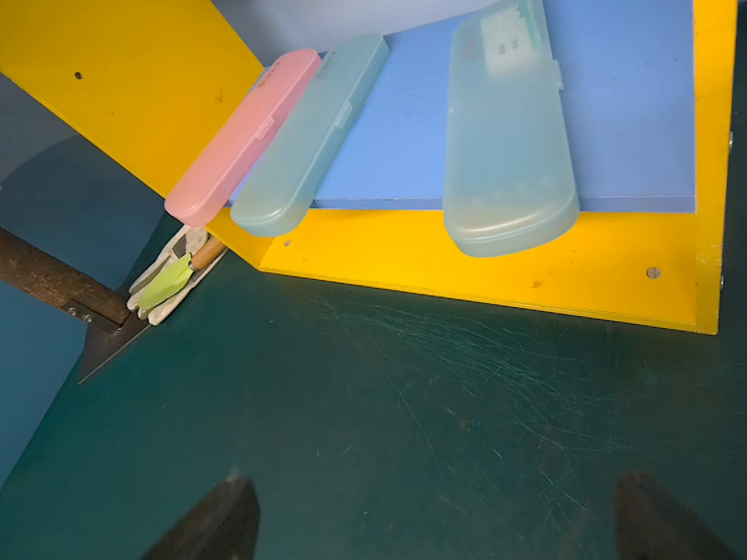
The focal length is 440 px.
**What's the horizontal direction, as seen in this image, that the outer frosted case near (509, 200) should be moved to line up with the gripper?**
left

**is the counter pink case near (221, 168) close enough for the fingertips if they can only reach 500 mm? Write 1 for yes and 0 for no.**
1

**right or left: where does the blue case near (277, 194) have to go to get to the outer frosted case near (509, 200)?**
right

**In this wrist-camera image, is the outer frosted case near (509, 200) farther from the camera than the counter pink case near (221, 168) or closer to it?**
closer

